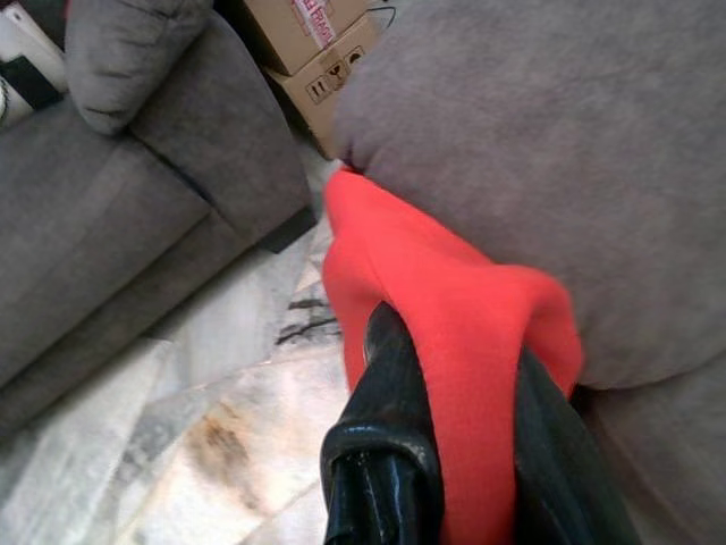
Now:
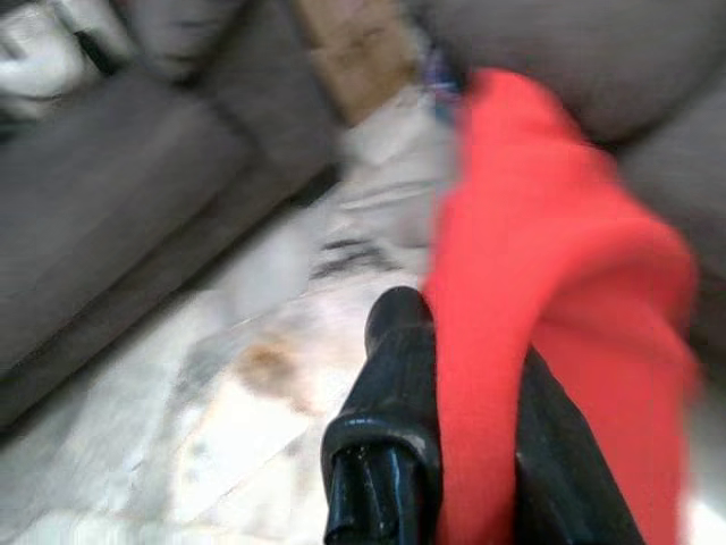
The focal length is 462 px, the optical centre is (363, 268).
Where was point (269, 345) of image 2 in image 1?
[223, 420]
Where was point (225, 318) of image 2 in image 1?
[180, 379]
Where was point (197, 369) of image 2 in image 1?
[148, 437]
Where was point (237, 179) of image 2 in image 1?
[190, 233]
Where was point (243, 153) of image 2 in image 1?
[195, 207]
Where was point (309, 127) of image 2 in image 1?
[272, 175]
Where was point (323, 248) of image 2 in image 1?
[290, 307]
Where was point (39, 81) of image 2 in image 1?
out of view
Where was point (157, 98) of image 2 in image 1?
[89, 149]
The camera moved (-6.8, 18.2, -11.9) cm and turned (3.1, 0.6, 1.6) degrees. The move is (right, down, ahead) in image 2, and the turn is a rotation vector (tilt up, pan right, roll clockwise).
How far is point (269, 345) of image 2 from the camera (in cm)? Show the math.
Match in image 1: (223, 420)
Lens distortion: small
With the camera's turn undone = (223, 420) rotated by (-3.1, -0.6, -1.6) degrees = (220, 453)
Shift in y = 453 − 345 = 108 px
Pixels from centre = 453 − 268 = 185 px
Depth = (focal length × move down − pixels from centre × move ahead) ÷ shift = (462 × 18.2 − 185 × (-11.9)) ÷ 108 = (8408.4 − (-2201.5)) ÷ 108 = 10609.9 ÷ 108 = 98.2 cm
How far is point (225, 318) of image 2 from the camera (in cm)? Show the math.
Match in image 1: (180, 379)
Lens distortion: small
With the camera's turn undone = (180, 379) rotated by (-3.1, -0.6, -1.6) degrees = (175, 412)
Shift in y = 412 − 318 = 94 px
Pixels from centre = 412 − 268 = 144 px
Depth = (focal length × move down − pixels from centre × move ahead) ÷ shift = (462 × 18.2 − 144 × (-11.9)) ÷ 94 = (8408.4 − (-1713.6)) ÷ 94 = 10122 ÷ 94 = 107.7 cm
